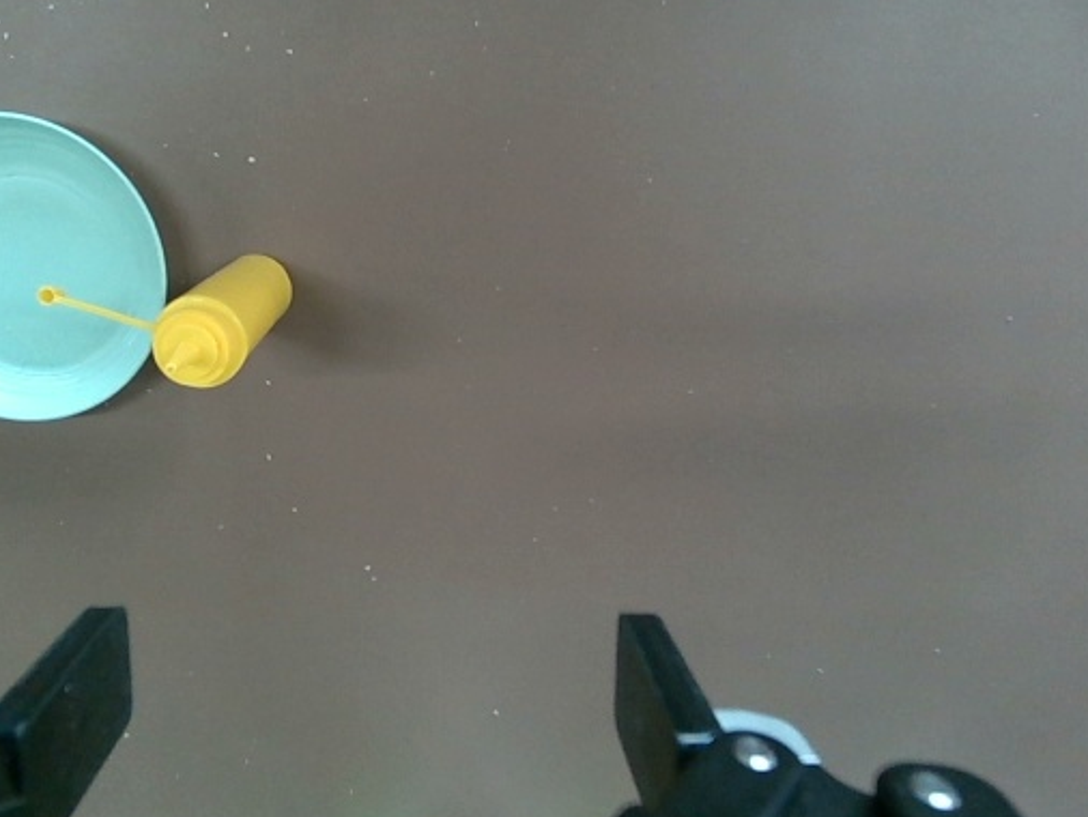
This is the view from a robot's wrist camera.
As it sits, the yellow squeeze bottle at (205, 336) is 15.9 centimeters tall.
